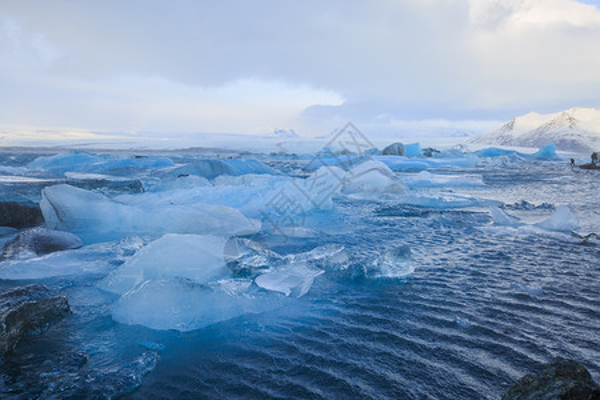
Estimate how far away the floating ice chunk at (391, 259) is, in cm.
307.2
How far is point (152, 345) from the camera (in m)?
1.971
